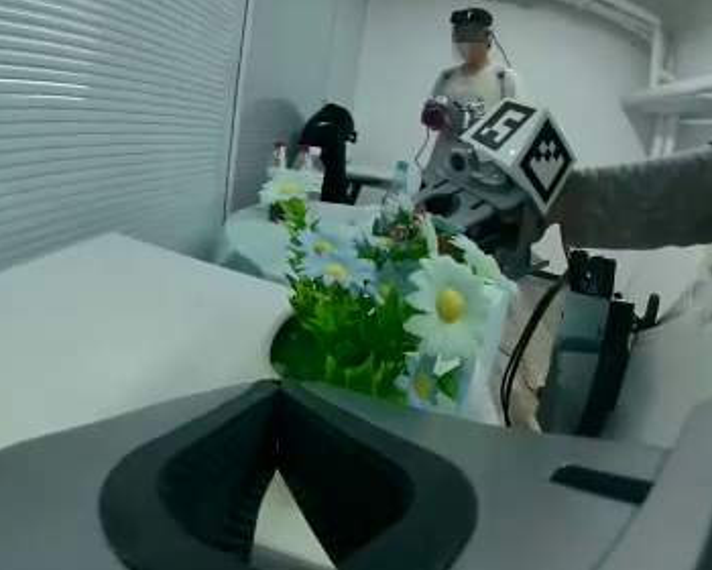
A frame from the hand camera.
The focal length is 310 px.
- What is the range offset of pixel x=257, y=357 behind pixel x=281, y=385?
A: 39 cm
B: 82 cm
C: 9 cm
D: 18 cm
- D
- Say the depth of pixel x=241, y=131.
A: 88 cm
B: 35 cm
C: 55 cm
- A
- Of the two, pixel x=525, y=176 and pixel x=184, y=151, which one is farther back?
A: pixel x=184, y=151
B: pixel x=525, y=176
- A
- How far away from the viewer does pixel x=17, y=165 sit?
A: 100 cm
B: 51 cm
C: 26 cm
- C
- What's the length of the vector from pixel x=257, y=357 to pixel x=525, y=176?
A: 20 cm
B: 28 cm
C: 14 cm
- B
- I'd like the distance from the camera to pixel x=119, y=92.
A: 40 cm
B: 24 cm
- A
